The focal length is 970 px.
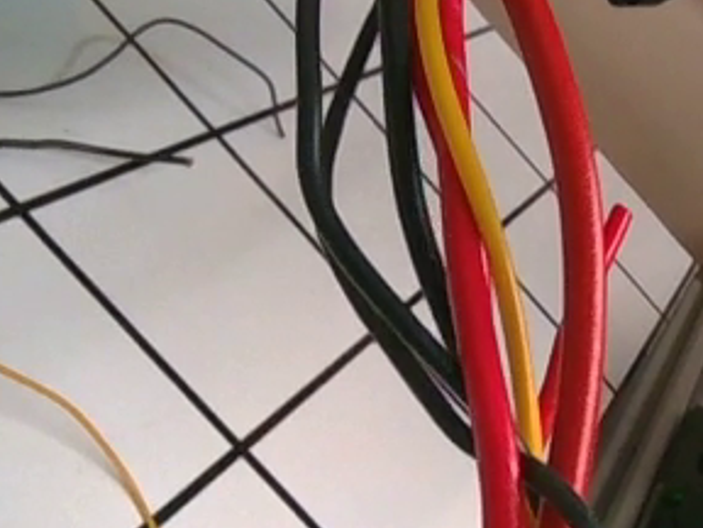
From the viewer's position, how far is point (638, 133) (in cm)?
67.2

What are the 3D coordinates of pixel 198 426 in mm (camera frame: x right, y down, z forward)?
(-46, 50, 303)

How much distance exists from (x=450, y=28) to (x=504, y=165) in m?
0.451

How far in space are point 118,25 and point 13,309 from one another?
15.2 cm

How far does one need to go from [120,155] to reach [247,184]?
0.169 ft

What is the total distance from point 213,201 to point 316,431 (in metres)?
0.097

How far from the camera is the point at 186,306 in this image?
0.331 meters

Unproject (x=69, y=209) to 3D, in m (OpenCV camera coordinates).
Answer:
(-0.089, -0.017, 0.328)

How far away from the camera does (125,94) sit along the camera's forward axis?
14.91 inches

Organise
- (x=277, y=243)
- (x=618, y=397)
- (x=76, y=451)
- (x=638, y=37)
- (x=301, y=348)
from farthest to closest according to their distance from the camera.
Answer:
(x=638, y=37) > (x=618, y=397) > (x=277, y=243) > (x=301, y=348) > (x=76, y=451)

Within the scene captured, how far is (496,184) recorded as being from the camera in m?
0.510

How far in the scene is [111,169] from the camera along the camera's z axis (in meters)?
0.350

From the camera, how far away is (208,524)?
28.3 centimetres

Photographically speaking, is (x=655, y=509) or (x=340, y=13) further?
(x=340, y=13)

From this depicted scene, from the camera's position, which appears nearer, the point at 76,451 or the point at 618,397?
the point at 76,451

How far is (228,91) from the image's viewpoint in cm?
41.7

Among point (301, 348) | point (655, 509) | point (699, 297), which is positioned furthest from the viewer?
point (699, 297)

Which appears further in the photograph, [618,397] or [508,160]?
[508,160]

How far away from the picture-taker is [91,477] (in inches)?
10.70

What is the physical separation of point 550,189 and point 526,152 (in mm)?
27

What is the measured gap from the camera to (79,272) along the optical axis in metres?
0.314

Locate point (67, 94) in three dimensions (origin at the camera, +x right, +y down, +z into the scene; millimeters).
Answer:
(-97, -58, 360)

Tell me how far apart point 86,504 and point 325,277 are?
0.144m
